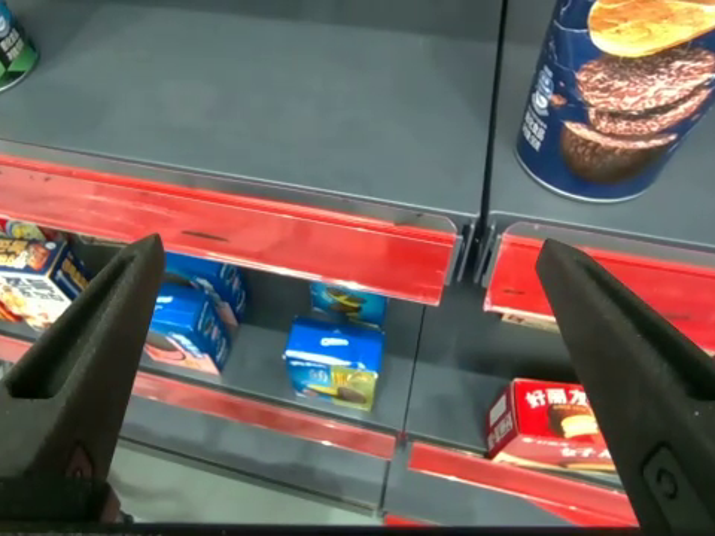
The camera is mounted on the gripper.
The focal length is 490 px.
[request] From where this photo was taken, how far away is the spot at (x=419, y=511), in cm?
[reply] 89.9
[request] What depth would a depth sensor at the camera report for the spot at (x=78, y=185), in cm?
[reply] 25.5
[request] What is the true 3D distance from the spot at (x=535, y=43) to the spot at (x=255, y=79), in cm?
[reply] 17.1
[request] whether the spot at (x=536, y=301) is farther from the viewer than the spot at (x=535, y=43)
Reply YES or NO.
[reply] NO
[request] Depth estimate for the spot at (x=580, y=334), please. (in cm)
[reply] 10.7
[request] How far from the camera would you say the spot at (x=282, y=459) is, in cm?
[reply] 98.7
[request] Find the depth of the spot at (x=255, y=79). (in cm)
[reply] 28.9
